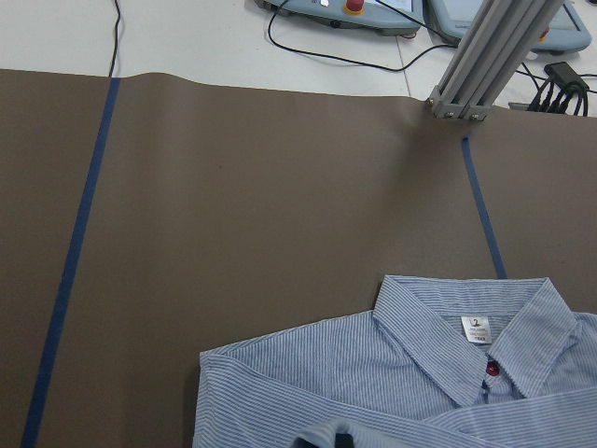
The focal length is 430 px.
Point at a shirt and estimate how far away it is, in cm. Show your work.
Pixel: (388, 366)
Opposite edges: (376, 301), (405, 423)
Span in pixels = √((405 − 376)² + (423 − 301)²) = 125 px
Physical span ≈ 9.9 cm
Distance from the camera = focal length × physical span / span in pixels = 430 × 9.9 / 125 = 34.1 cm
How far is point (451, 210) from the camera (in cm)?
45.7
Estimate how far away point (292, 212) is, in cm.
42.7
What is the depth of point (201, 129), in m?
0.463
